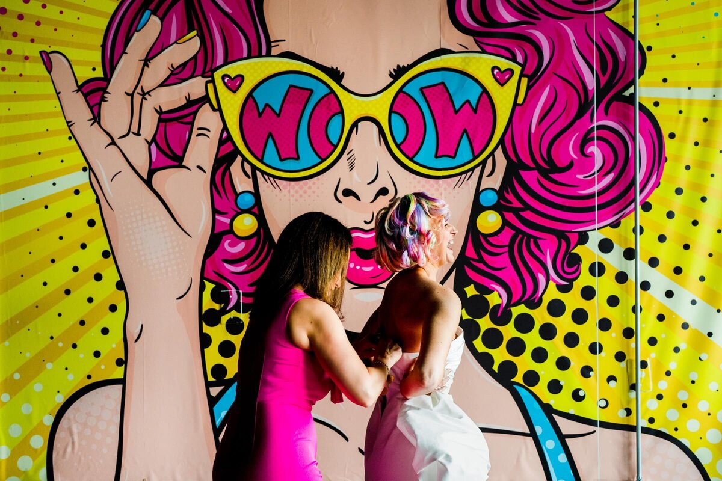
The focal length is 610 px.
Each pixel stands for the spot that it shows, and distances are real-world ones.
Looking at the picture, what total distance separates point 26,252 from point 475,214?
272cm

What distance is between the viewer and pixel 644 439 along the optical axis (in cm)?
351

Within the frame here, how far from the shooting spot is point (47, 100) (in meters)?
3.71

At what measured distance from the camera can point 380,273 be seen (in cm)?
363

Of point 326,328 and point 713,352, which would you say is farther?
point 713,352

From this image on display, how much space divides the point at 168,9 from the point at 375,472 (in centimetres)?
295

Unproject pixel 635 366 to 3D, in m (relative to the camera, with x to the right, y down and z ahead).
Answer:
(1.59, 0.73, 3.52)

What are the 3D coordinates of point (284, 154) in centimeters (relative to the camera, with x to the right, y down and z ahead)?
(-46, -51, 363)

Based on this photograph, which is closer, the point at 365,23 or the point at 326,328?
the point at 326,328

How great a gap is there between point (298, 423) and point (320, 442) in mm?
1816

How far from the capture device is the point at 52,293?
12.0ft

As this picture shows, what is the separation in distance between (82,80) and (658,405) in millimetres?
3946

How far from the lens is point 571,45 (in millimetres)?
3600

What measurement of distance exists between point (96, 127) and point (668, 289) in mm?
3553

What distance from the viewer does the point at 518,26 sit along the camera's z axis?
11.8 feet

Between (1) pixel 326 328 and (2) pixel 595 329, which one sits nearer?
(1) pixel 326 328

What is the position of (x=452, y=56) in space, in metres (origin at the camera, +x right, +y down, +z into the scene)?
(0.54, -1.10, 3.61)

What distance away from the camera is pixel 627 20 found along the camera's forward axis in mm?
3582

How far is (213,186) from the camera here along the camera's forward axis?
3.66 metres

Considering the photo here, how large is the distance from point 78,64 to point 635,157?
11.1 ft

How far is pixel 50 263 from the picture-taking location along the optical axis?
12.0 ft
